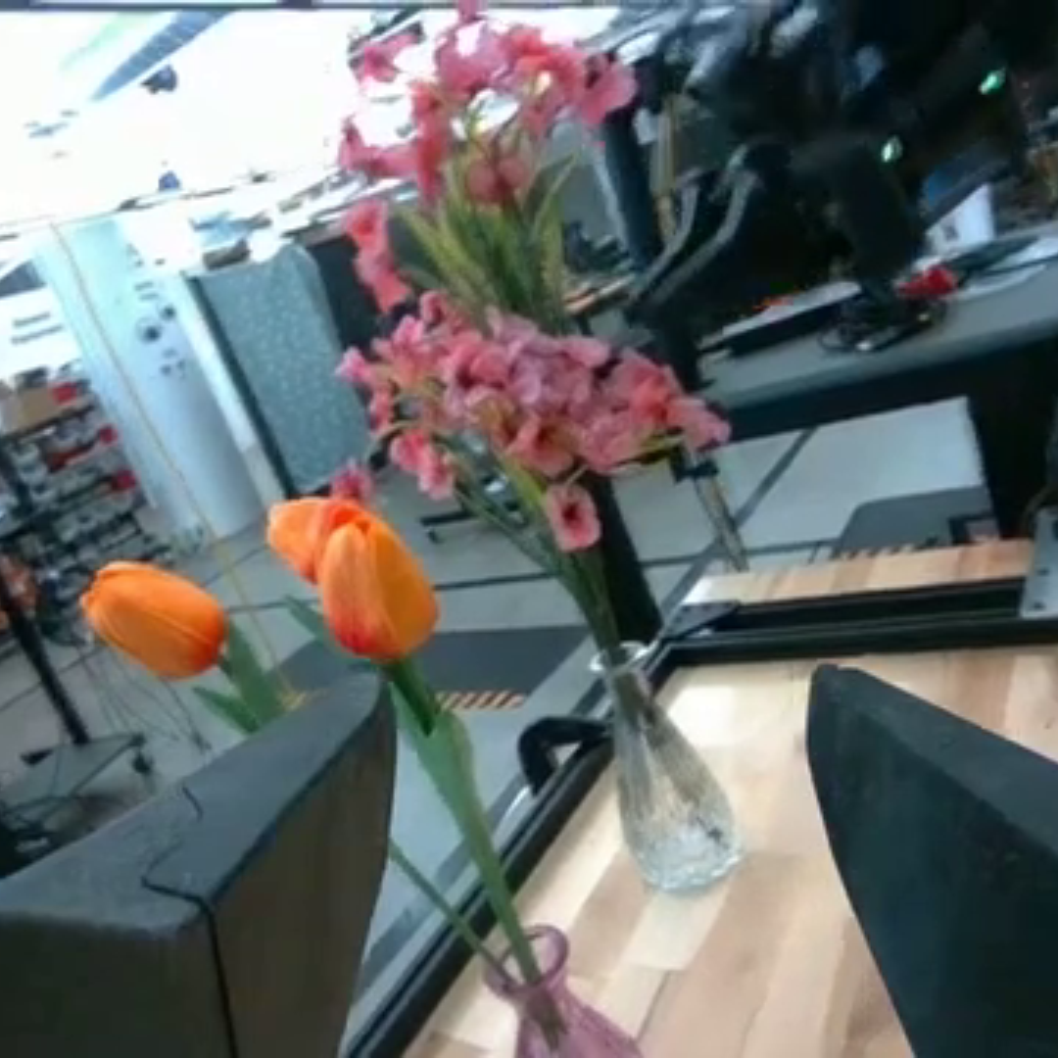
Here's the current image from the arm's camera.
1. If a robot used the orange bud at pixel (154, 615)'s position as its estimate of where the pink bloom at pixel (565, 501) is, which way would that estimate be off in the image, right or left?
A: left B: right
A: left
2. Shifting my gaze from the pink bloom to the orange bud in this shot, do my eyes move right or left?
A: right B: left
B: left
